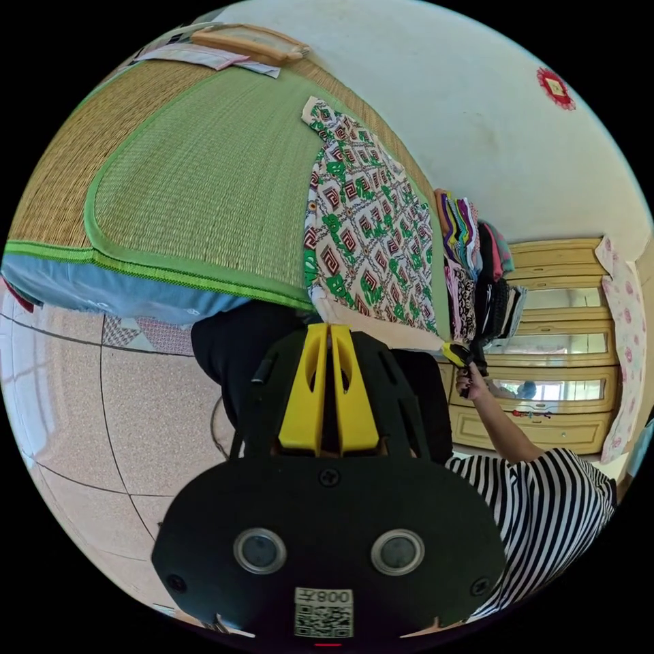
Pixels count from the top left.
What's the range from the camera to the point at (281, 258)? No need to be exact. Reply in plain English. Roughly 11 inches.
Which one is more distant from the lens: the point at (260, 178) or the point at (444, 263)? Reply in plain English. It's the point at (444, 263).
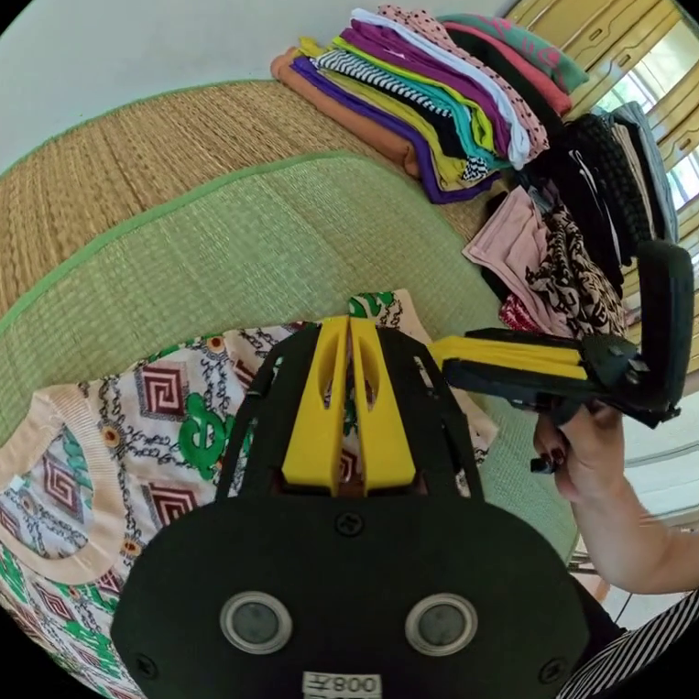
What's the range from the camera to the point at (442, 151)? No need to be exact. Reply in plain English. Roughly 13 inches.
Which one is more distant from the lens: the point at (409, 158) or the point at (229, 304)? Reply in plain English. It's the point at (409, 158).
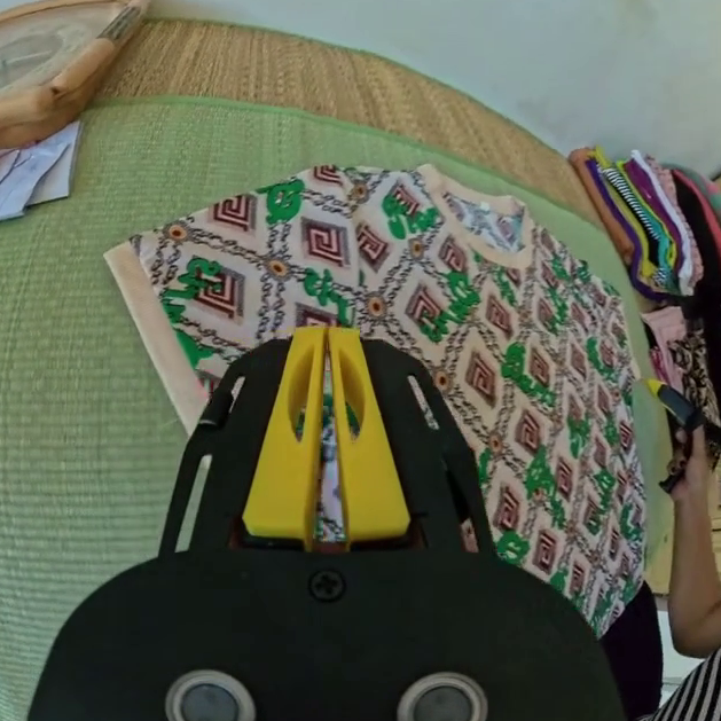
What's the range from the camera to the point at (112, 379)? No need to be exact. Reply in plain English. Roughly 9 inches.
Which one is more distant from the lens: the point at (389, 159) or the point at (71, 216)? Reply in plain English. It's the point at (389, 159).
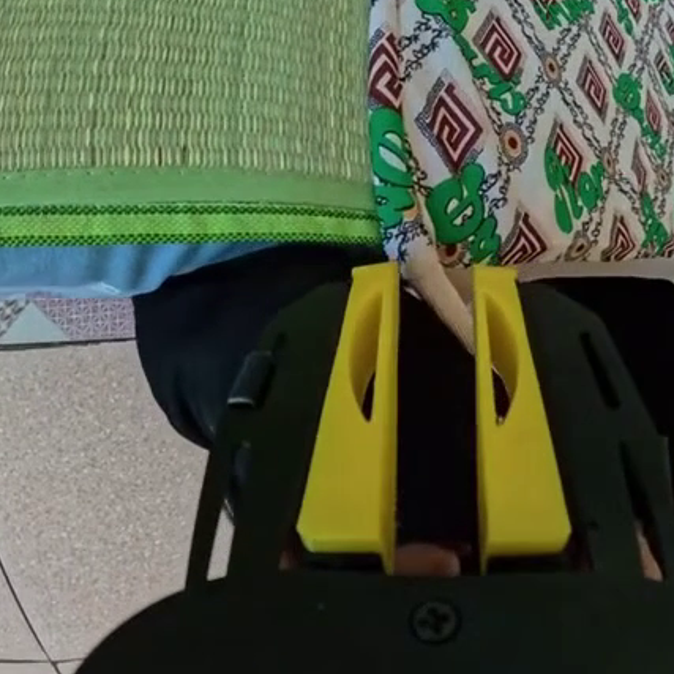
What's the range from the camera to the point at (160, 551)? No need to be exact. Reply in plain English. Roughly 38 inches.
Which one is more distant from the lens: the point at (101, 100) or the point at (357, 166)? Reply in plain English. It's the point at (357, 166).
